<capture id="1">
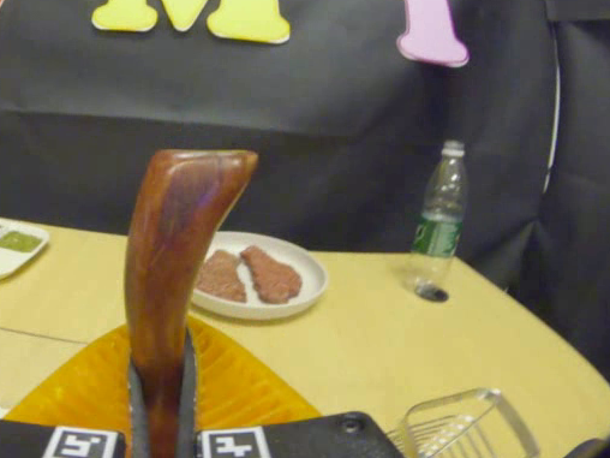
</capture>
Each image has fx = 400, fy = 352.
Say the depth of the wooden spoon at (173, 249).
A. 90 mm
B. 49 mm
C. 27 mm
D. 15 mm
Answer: A. 90 mm
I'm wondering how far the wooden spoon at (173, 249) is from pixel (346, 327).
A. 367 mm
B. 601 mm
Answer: A. 367 mm
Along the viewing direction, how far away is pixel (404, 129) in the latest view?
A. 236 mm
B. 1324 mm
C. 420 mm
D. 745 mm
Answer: D. 745 mm
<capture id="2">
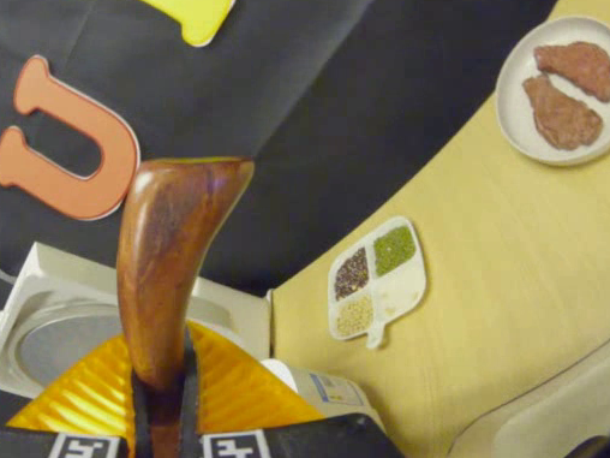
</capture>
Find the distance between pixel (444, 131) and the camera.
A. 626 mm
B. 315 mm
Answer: A. 626 mm
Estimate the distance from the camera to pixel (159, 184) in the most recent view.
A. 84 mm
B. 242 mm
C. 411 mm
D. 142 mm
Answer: A. 84 mm
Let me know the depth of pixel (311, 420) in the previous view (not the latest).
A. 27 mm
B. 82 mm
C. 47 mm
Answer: B. 82 mm
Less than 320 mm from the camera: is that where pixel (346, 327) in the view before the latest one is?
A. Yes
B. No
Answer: B. No
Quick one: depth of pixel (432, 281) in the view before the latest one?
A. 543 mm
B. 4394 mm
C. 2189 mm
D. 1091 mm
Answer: A. 543 mm
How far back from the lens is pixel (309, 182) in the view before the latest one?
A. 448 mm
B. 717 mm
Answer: B. 717 mm
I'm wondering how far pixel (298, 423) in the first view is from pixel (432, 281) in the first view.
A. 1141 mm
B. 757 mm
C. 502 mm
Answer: C. 502 mm
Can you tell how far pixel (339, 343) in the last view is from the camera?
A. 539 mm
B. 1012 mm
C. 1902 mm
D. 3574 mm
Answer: A. 539 mm
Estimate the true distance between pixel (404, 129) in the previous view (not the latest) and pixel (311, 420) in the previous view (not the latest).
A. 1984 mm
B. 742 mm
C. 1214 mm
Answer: B. 742 mm
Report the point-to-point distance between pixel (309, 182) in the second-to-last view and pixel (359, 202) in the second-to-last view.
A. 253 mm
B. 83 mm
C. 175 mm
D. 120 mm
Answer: D. 120 mm
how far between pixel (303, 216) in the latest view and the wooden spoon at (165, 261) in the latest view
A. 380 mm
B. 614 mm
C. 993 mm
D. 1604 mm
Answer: B. 614 mm
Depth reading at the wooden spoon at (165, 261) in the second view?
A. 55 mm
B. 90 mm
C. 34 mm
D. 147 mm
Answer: B. 90 mm
